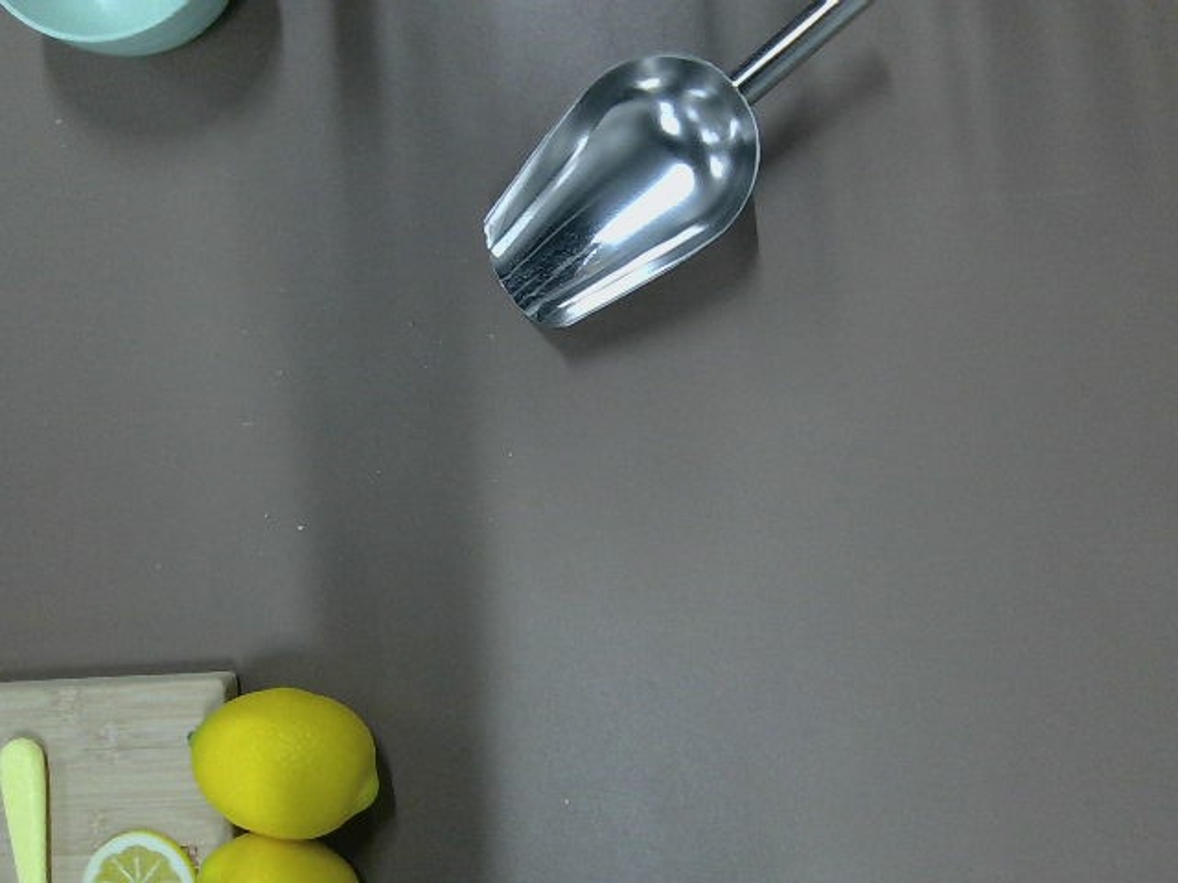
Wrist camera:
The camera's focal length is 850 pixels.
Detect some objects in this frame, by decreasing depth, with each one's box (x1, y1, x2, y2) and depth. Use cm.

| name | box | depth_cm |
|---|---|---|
| wooden cutting board | [0, 673, 237, 883] | 43.4 |
| yellow knife | [0, 738, 48, 883] | 43.1 |
| metal scoop | [484, 0, 871, 327] | 42.0 |
| yellow lemon | [190, 688, 379, 839] | 39.1 |

